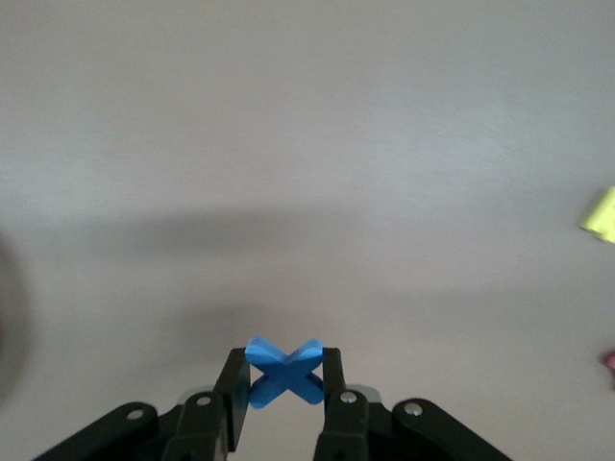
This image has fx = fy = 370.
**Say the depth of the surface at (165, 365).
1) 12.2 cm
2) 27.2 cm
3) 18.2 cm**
2

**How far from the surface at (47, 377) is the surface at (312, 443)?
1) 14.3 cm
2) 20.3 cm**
2

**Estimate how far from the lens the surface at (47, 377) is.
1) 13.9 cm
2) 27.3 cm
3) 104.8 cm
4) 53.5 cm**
2

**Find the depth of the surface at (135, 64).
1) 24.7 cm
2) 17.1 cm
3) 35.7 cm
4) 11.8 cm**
1

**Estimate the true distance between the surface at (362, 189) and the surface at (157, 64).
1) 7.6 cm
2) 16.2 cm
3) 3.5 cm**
2

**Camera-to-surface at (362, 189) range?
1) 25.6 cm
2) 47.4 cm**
1

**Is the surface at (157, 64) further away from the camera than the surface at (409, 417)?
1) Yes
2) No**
1

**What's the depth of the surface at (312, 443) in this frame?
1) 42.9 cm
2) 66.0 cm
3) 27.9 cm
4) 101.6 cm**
3

